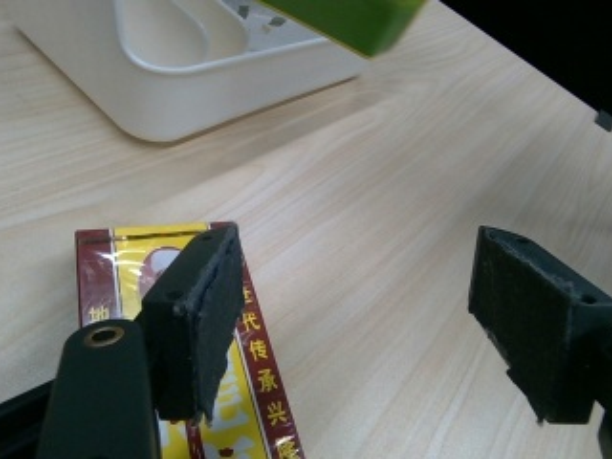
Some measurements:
From where the picture was taken, the white tray at <194, 90> is about 19.6 centimeters away.
Of the spot at <284, 228> and the packet at <136, 278>, the more distant from the viewpoint is the spot at <284, 228>.
The camera sees the spot at <450, 240> at a depth of 25.4 centimeters.
Seen from the camera, the spot at <540, 433> lies at a depth of 19.1 centimeters.
In the real scene, the white tray at <194, 90> and the packet at <136, 278> are separated by 9.6 centimeters, point to point.
The spot at <146, 184> appears at a camera distance of 20.5 centimeters.
Relative to the camera, the spot at <333, 272> sits at a depth of 20.9 centimeters.
The camera is separated from the spot at <29, 129> by 20.1 centimeters.
